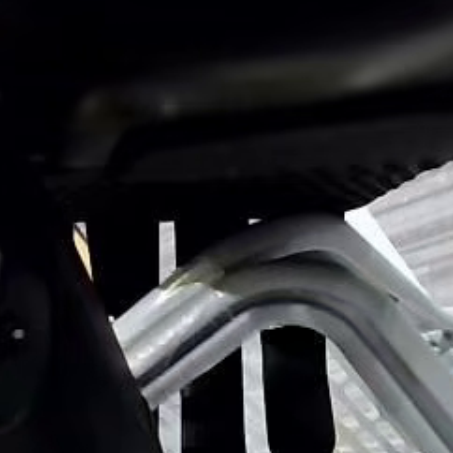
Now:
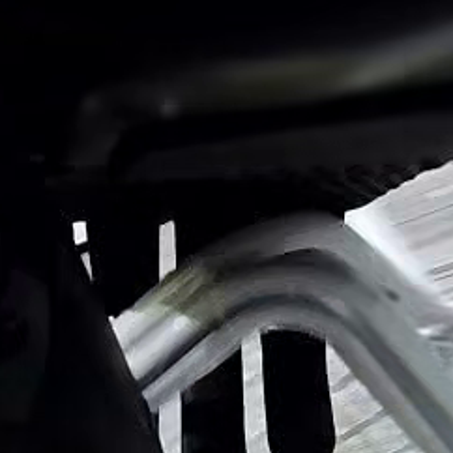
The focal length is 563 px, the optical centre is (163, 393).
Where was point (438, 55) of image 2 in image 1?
on the gripper
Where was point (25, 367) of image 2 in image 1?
on the gripper
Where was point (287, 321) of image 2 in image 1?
on the gripper
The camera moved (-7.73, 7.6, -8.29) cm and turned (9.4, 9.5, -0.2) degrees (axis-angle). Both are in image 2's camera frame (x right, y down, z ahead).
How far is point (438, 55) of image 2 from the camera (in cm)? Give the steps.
Same point in image 1: it moves with the camera, so can't triangulate
Estimated depth ≈ 5.1 cm
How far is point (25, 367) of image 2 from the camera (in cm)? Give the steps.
Same point in image 1: it moves with the camera, so can't triangulate
Estimated depth ≈ 5.5 cm
